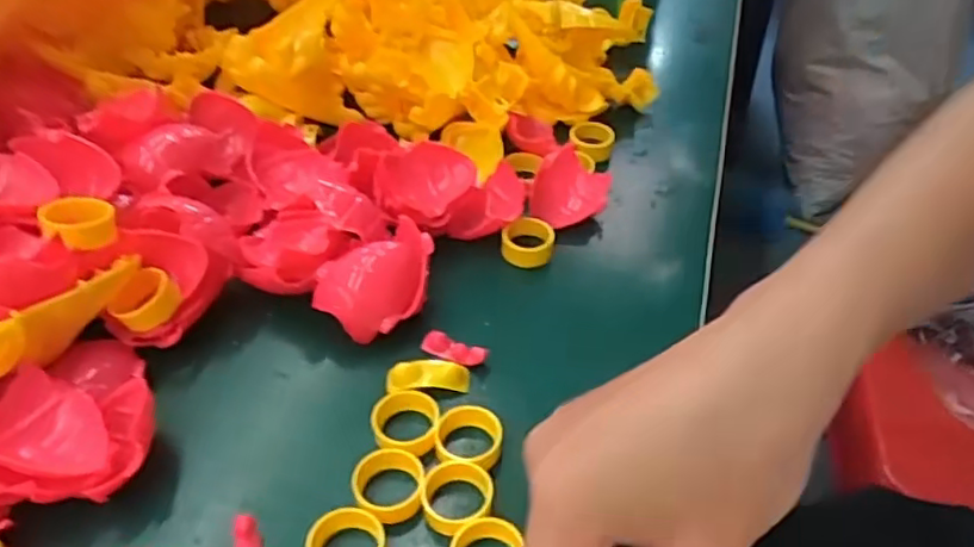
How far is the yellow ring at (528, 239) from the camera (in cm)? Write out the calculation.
Edges: (500, 242), (555, 242)
Real span ≈ 2.7 cm
Span in the image = 555 - 500 = 55 px
Focal length ≈ 750 px
Distance = focal length * real span / span in the image = 750 * 2.7 / 55 = 36.8 cm
